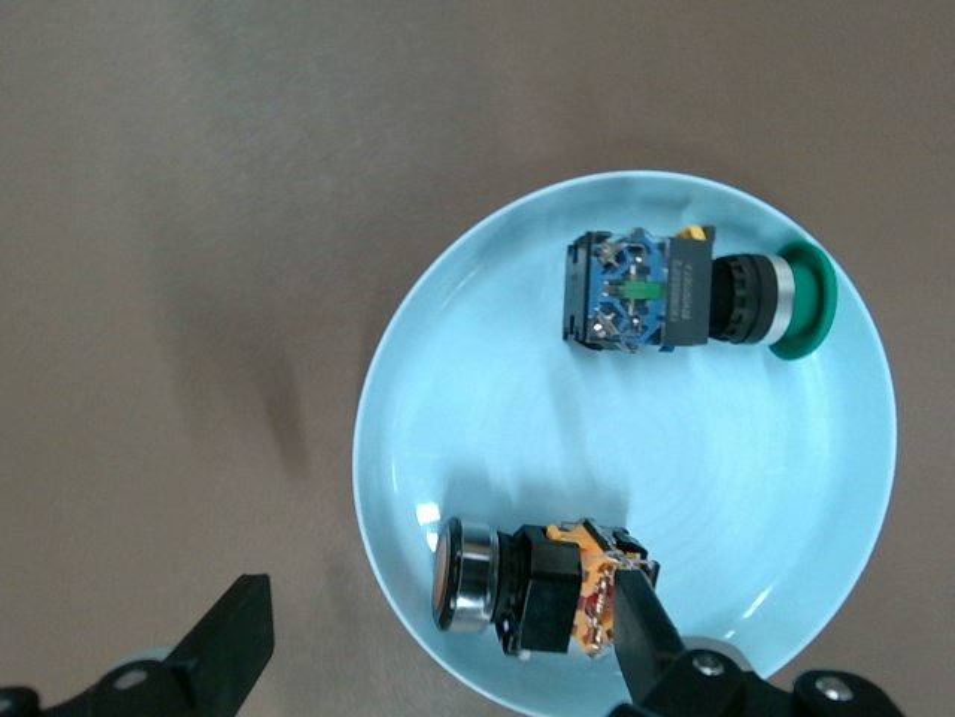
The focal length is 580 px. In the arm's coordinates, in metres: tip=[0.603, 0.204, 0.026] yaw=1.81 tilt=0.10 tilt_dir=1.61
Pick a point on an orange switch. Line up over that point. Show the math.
Orange switch: at (527, 590)
Spot straight below the gripper: (444, 565)
Offset right in the picture ≈ 0.025 m
Offset up in the picture ≈ -0.008 m
Picture right, in the arm's axes = (cos(yaw), sin(yaw)) = (cos(1.81), sin(1.81)) = (-0.237, 0.972)
Picture up, in the arm's axes = (-sin(yaw), cos(yaw)) = (-0.972, -0.237)
Move = offset right * picture right + offset up * picture up = 0.025 * (-0.237, 0.972) + (-0.008) * (-0.972, -0.237) = (0.002, 0.026) m
Goal = tip + move = (0.603, 0.204) + (0.002, 0.026) = (0.605, 0.230) m
Distance to move = sqrt(0.002^2 + 0.026^2) = 0.026 m
Lined up to begin with (within 0.02 m)? 0.026 >= 0.02, so no
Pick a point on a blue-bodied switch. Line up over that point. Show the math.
Blue-bodied switch: at (681, 292)
Spot straight below the gripper: (444, 565)
Offset right in the picture ≈ 0.071 m
Offset up in the picture ≈ 0.080 m
Picture right, in the arm's axes = (cos(yaw), sin(yaw)) = (cos(1.81), sin(1.81)) = (-0.237, 0.972)
Picture up, in the arm's axes = (-sin(yaw), cos(yaw)) = (-0.972, -0.237)
Move = offset right * picture right + offset up * picture up = 0.071 * (-0.237, 0.972) + 0.080 * (-0.972, -0.237) = (-0.095, 0.050) m
Goal = tip + move = (0.603, 0.204) + (-0.095, 0.050) = (0.508, 0.254) m
Distance to move = sqrt((-0.095)^2 + 0.050^2) = 0.107 m
Lined up to begin with (within 0.02 m)? 0.107 >= 0.02, so no
